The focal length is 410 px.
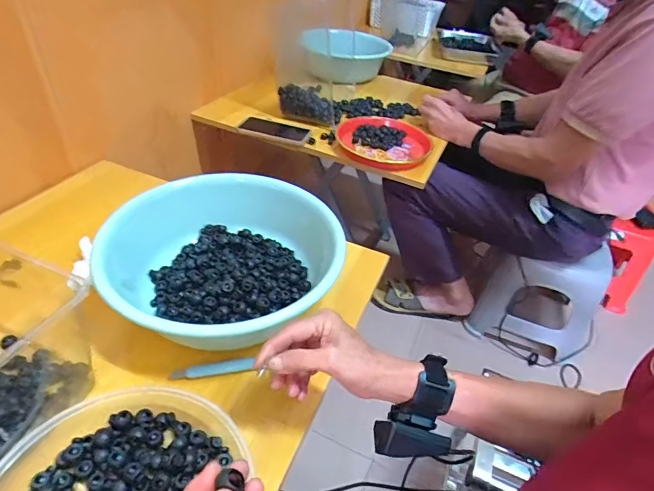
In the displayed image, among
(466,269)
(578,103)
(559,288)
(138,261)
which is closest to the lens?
(138,261)

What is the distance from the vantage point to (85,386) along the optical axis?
447 mm

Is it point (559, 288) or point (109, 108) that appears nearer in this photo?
point (109, 108)

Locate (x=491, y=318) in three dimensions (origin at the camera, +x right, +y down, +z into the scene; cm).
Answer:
(45.8, 20.2, 114.7)

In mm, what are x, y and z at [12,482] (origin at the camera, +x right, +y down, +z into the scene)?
(-283, 213, 370)

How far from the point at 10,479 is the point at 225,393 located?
7.85 inches

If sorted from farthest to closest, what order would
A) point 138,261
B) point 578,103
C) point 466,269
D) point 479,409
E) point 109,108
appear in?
point 466,269 → point 109,108 → point 578,103 → point 138,261 → point 479,409

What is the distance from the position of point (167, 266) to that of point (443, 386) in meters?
0.409

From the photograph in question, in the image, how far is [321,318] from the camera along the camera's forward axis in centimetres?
38.6

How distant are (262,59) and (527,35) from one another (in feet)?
3.095

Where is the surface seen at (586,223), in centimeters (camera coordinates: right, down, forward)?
(56.0, -4.8, 88.9)

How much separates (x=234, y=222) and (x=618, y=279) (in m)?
1.166

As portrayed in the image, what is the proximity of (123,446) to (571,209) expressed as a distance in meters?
0.911

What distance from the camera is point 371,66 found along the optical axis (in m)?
1.158

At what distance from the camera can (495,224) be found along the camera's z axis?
98.0cm

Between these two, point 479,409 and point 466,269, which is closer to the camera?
point 479,409

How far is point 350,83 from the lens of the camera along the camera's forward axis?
4.001 feet

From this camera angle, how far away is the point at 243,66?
4.004 feet

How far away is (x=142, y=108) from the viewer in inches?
35.54

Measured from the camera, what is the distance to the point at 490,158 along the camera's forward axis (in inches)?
36.15

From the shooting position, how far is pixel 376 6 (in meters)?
1.489

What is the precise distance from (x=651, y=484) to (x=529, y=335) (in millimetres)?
1002

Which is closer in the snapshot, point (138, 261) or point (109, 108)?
point (138, 261)
